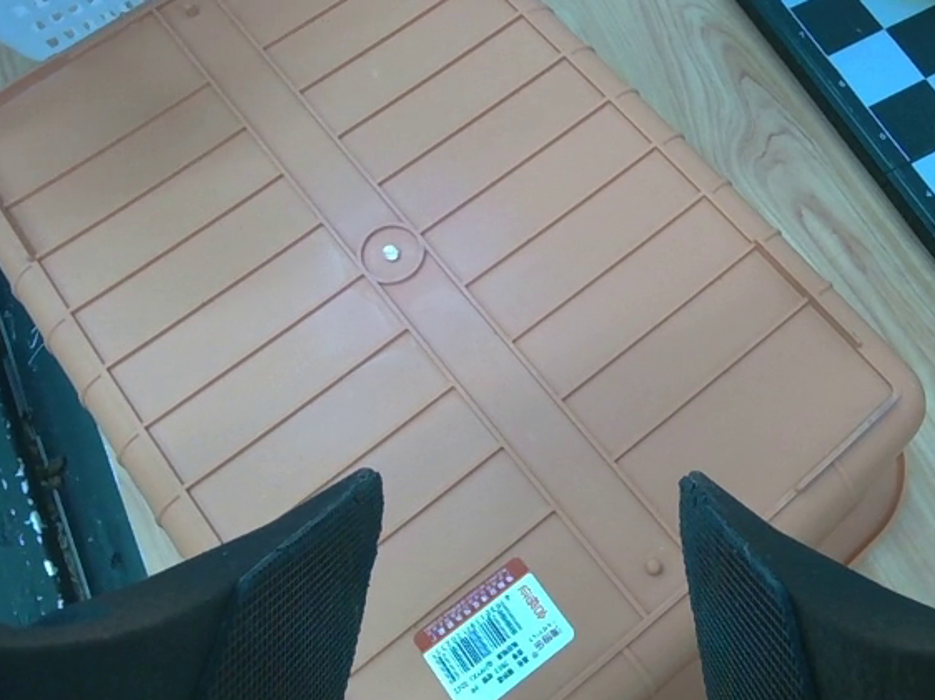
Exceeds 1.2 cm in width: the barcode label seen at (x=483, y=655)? yes
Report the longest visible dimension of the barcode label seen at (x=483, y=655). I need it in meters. 0.039
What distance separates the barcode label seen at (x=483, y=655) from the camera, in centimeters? 20.7
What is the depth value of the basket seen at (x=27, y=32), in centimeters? 35.0
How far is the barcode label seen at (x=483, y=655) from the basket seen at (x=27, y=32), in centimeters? 37.8
